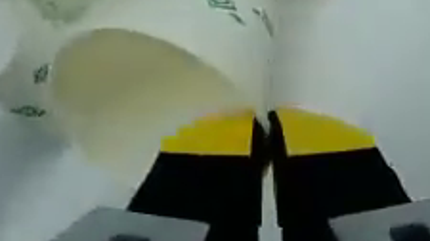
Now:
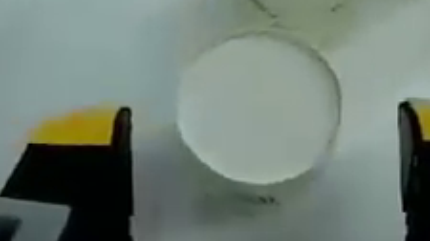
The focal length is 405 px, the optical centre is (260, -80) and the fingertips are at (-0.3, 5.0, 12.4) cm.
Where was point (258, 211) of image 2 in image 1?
[40, 126]
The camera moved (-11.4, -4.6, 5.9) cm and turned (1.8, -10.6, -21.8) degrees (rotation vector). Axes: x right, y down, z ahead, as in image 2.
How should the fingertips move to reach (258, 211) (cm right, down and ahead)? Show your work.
Same point in image 1: (40, 126)
Lens distortion: too large to triangulate
Depth by eye ~ 15.7 cm
Right of the camera ~ -0.1 cm
Down from the camera ~ 13.9 cm
Offset = (right, down, depth) - fingertips = (-0.1, 13.9, 15.7) - (-0.3, 5.0, 12.4) = (0.2, 8.9, 3.3) cm
Would the fingertips close on that exact spot? no
